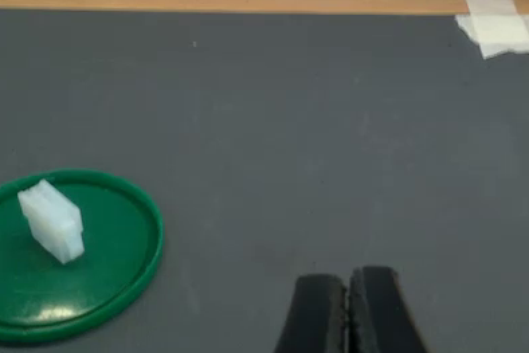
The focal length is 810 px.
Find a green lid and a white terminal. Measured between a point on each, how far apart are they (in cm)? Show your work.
Green lid: pixel (2, 282), depth: about 32.2 cm
White terminal: pixel (53, 215), depth: about 32.1 cm
Gap across the image: about 3.3 cm
Depth gap = 32.2 - 32.1 = 0.1 cm
Straight-line distance = sqrt(gap across the image^2 + depth gap^2) = sqrt(3.3^2 + 0.1^2) = 3.3 cm
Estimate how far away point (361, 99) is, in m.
0.421
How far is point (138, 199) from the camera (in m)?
0.355
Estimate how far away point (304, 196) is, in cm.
36.5
